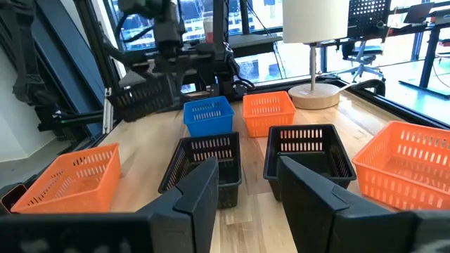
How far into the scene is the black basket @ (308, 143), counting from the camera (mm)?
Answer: 421 millimetres
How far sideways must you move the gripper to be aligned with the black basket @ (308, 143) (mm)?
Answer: 135 millimetres to the right
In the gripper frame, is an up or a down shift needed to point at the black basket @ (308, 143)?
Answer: down
